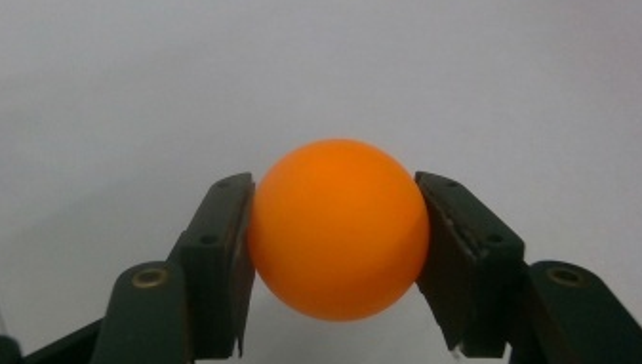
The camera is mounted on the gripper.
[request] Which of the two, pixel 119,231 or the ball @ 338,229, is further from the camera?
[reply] pixel 119,231
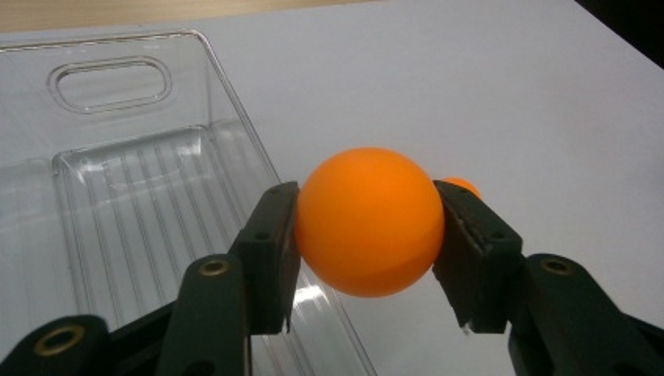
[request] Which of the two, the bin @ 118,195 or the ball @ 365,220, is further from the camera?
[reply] the bin
